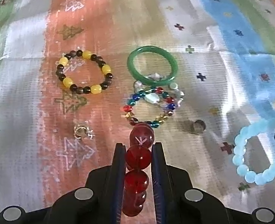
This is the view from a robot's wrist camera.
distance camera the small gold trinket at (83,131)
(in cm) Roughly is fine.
Approx. 27 cm
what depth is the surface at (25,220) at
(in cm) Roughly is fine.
Approx. 7 cm
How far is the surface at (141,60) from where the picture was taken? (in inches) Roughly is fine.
Approx. 13 in
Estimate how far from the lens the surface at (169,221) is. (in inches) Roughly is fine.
Approx. 3 in
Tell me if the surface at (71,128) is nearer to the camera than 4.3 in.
No
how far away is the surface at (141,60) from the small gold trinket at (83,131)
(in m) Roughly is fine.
Approx. 0.14 m
